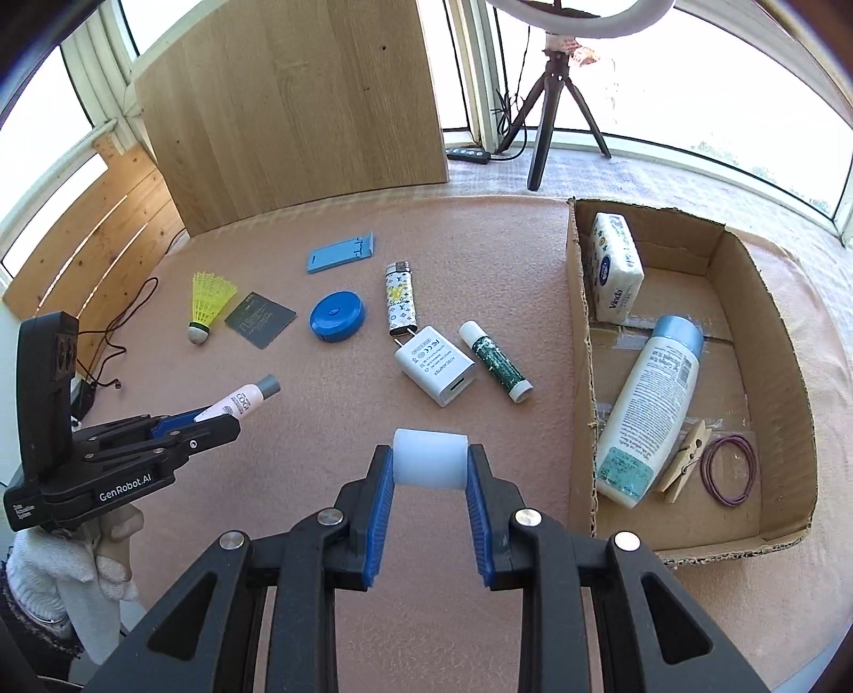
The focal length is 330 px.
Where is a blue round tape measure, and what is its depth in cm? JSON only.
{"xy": [336, 319], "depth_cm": 27.2}
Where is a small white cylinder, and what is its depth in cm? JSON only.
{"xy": [427, 458], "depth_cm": 11.8}
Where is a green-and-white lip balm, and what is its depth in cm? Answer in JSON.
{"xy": [472, 333], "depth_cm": 23.6}
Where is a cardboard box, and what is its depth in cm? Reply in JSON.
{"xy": [703, 275], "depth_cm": 22.9}
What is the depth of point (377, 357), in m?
0.260
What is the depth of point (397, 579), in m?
0.172
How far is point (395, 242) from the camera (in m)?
0.335
